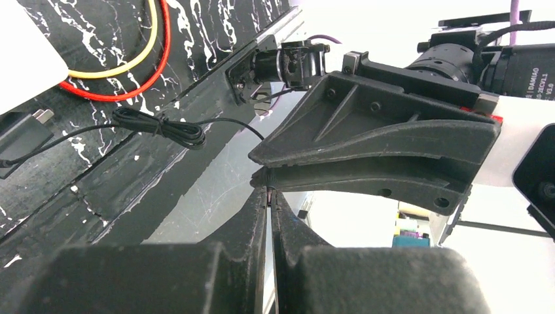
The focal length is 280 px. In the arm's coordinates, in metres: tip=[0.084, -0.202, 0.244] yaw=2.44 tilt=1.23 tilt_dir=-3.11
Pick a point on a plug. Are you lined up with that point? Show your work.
Plug: pixel (25, 134)
Going straight down, the gripper lands at: (32, 156)
Offset right in the picture ≈ -0.002 m
Offset up in the picture ≈ 0.021 m
Picture right, in the arm's axes = (cos(yaw), sin(yaw)) = (cos(2.44), sin(2.44)) = (-0.764, 0.645)
Picture up, in the arm's axes = (-sin(yaw), cos(yaw)) = (-0.645, -0.764)
Move = offset right × picture right + offset up × picture up = -0.002 × (-0.764, 0.645) + 0.021 × (-0.645, -0.764) = (-0.012, -0.017) m
Target = tip + move = (0.084, -0.202) + (-0.012, -0.017) = (0.072, -0.219) m
Length of the move = √((-0.012)² + (-0.017)²) = 0.021 m
Lined up (within 0.02 m)? 0.021 ≥ 0.02, so no
